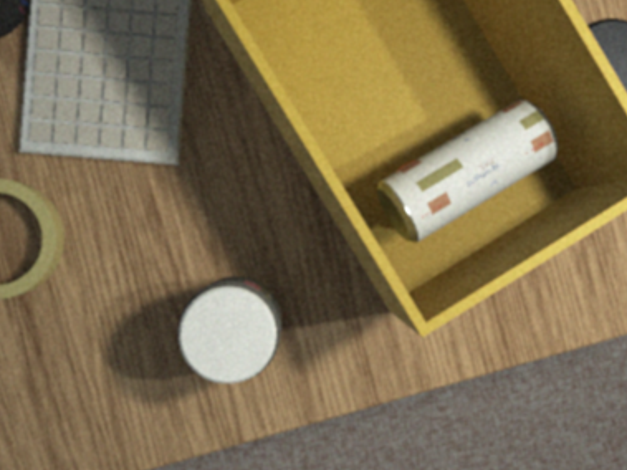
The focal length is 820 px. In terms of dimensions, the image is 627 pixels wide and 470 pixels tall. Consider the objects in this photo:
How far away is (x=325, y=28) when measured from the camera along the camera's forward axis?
2.304 feet

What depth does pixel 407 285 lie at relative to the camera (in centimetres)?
70.5

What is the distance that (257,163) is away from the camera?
2.309ft

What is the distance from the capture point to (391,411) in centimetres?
163.2

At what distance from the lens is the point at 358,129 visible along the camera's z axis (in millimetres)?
703

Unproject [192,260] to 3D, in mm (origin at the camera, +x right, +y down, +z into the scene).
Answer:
(-102, 22, 703)

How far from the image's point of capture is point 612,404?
164.5 cm

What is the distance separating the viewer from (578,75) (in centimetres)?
57.8

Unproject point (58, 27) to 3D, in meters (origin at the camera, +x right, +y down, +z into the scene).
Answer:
(-0.209, -0.171, 0.685)

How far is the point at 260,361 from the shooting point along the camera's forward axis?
1.965 feet

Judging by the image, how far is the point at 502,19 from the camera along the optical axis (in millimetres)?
649

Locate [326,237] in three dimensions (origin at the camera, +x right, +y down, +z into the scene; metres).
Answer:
(0.012, 0.002, 0.706)
